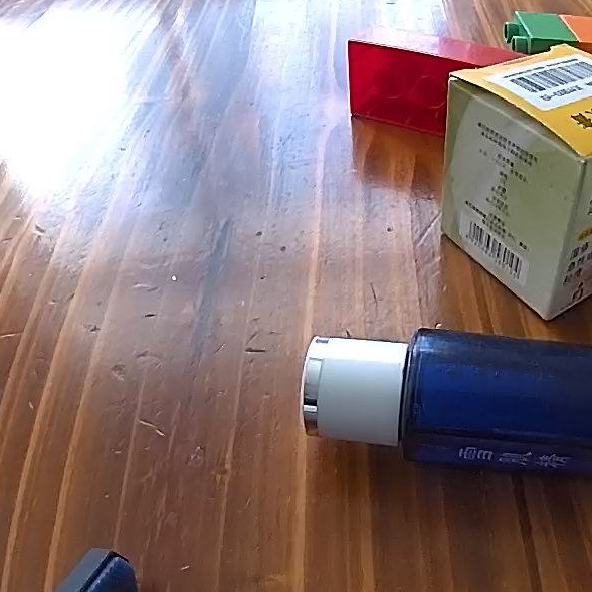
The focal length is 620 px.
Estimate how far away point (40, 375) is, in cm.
14.4
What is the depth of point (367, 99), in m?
0.207
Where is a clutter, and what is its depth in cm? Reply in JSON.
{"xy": [562, 154], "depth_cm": 11.7}
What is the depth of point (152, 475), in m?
0.128
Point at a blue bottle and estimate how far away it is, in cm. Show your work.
Position in the image: (456, 399)
Edge pixels: (517, 470), (530, 340)
Apparent span = √((530 − 517)² + (470 − 340)²) = 131 px
Real span ≈ 2.5 cm
Distance from the camera = focal length × real span / apparent span = 620 × 2.5 / 131 = 11.8 cm
